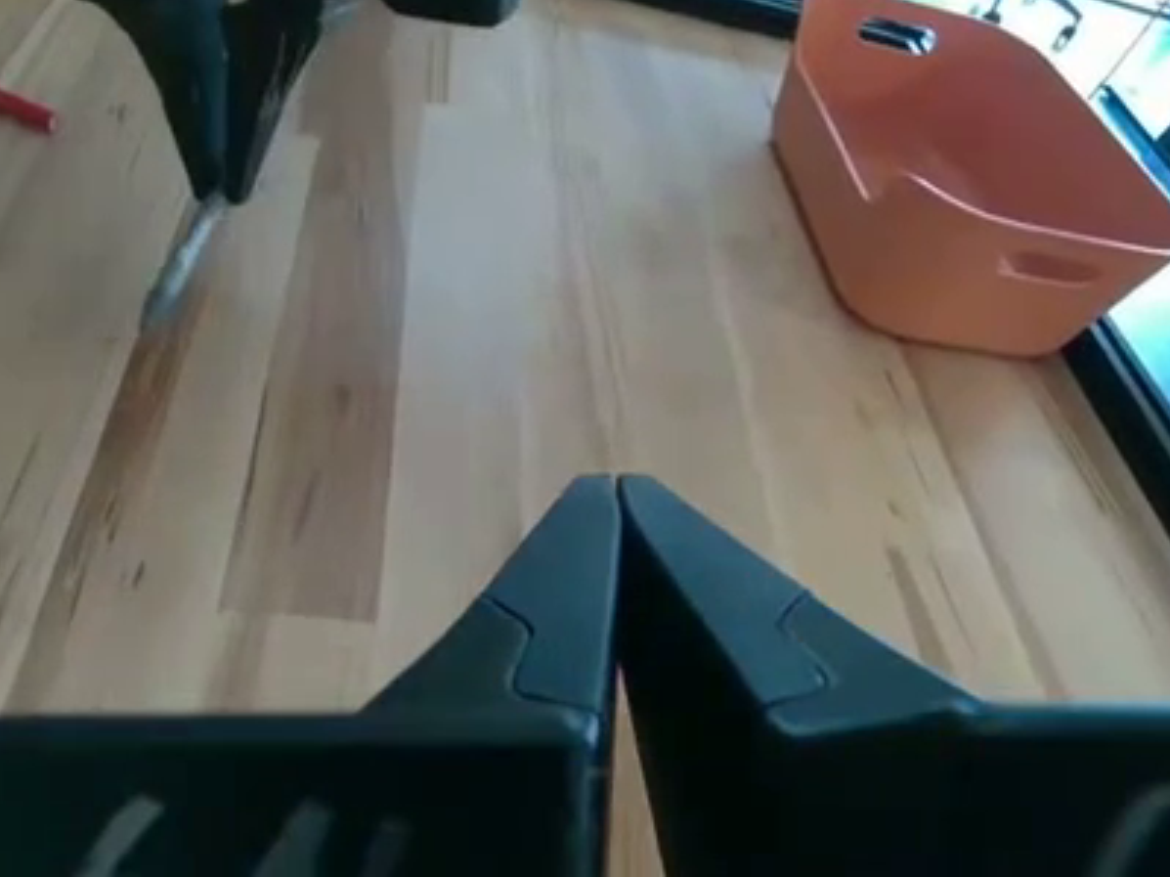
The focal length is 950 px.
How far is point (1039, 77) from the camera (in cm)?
50.6
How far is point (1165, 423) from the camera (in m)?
0.405
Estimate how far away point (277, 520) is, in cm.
28.1
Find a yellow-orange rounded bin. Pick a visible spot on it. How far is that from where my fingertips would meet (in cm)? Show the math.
Where the fingertips would meet: at (626, 514), depth ~ 10.9 cm
Yellow-orange rounded bin: at (910, 206), depth ~ 38.1 cm
Ahead = object depth - fingertip depth = 38.1 - 10.9 = 27.2 cm
Right of the fingertips ~ 14.0 cm
Down from the fingertips ~ -7.7 cm
Distance = sqrt(ahead**2 + right**2 + down**2) = sqrt(27.2**2 + 14.0**2 + (-7.7)**2) = 31.5 cm
